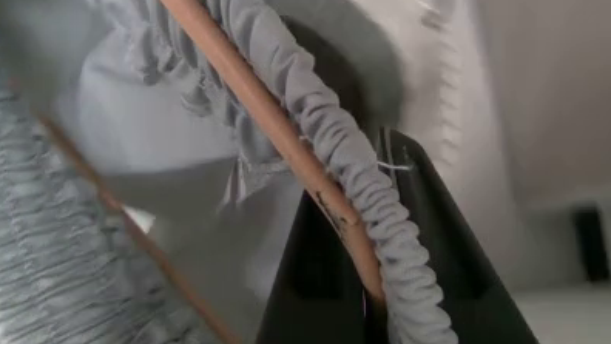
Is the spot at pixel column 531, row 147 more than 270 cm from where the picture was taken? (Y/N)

N

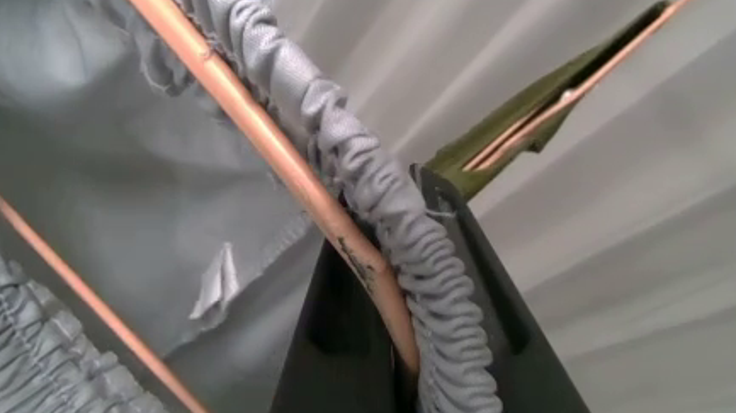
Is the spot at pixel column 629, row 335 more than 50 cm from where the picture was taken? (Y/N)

Y

